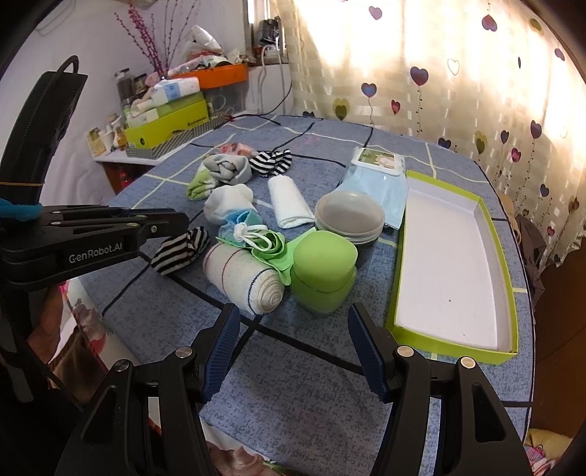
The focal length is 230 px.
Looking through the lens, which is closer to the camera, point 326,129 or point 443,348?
point 443,348

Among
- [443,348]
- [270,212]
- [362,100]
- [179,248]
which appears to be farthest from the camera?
[362,100]

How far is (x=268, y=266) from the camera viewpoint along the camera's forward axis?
0.608 feet

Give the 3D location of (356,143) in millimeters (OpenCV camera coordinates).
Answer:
(154, -250, 480)

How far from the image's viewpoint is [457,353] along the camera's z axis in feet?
0.49

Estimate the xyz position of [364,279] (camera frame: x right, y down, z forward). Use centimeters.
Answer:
(7.6, 3.2, 22.7)

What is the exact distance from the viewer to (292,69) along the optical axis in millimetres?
539

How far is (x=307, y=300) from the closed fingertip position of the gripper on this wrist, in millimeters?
60

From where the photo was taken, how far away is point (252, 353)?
177mm

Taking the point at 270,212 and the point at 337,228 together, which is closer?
the point at 337,228

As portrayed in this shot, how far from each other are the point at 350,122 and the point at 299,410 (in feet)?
2.33

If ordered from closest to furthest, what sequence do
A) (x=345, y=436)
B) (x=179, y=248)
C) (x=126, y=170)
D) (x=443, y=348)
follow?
1. (x=345, y=436)
2. (x=443, y=348)
3. (x=179, y=248)
4. (x=126, y=170)

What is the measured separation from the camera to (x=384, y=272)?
23.2 centimetres

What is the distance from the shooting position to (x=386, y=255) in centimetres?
24.7

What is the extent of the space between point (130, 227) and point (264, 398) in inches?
6.09

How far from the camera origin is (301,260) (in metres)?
0.17

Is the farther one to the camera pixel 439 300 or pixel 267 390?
pixel 439 300

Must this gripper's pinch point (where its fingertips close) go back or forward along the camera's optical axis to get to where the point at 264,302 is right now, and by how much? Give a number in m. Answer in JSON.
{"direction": "forward", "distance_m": 0.048}

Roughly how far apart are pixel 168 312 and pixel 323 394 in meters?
0.17

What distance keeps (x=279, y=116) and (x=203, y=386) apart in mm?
769

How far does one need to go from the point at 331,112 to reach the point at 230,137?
33.7 cm

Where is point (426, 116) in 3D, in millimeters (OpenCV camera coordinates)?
(424, -420, 529)

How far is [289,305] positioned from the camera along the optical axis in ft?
0.69

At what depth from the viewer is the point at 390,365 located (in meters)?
0.07

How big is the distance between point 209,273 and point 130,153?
67.6 cm

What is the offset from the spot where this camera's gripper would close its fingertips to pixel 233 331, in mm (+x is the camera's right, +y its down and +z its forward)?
(-30, 4, -27)

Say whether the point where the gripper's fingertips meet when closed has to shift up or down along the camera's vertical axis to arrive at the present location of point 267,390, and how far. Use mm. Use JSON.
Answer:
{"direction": "down", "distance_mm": 77}
